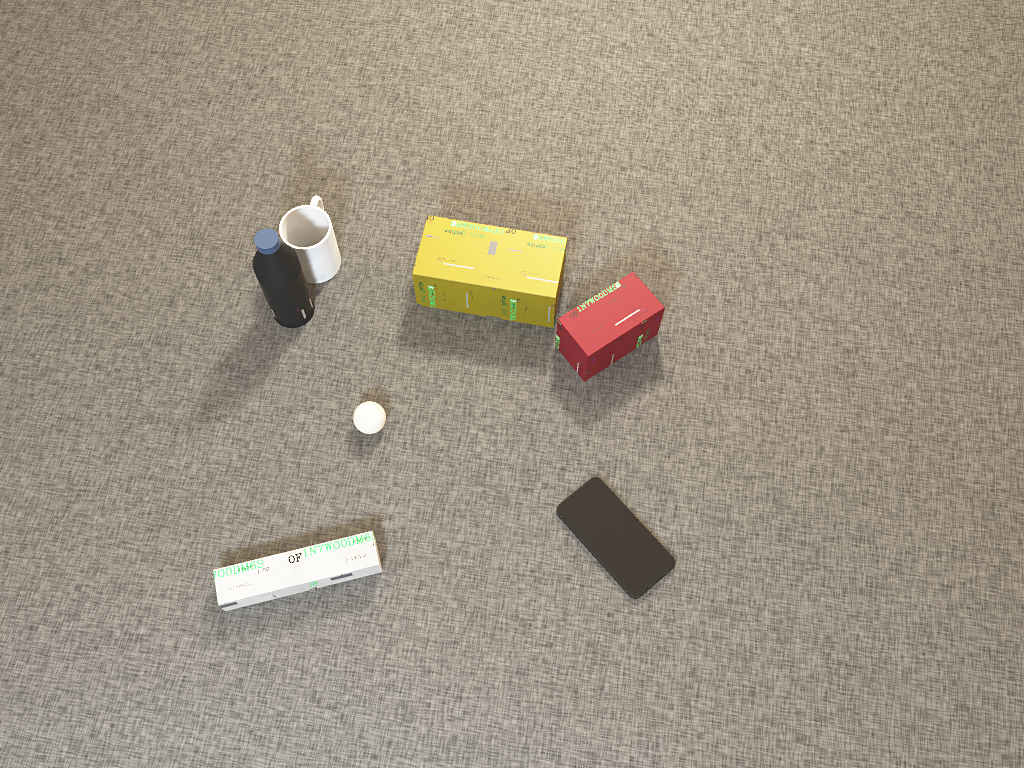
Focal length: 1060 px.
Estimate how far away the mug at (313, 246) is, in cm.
146.3
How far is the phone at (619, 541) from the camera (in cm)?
133.8
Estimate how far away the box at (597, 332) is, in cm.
142.3
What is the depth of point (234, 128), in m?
1.614
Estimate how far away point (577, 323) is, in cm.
138.7
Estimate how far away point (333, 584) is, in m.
1.323
